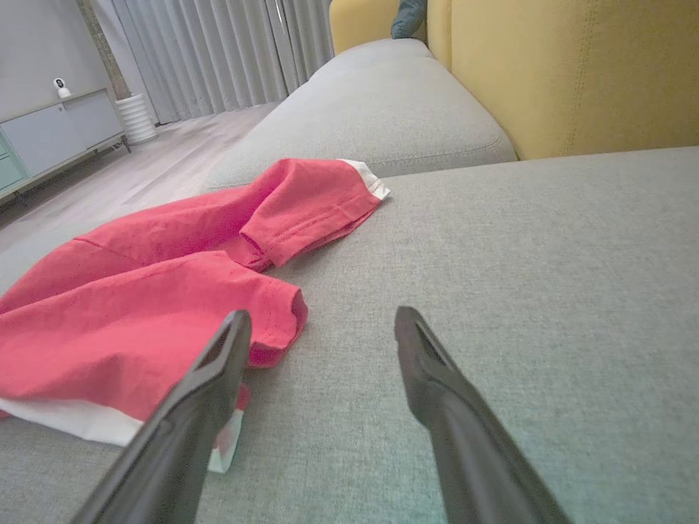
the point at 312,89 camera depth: 1.2 m
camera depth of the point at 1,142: 1.9 m
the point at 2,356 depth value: 0.2 m
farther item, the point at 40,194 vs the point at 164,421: the point at 40,194
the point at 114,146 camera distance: 3.0 m
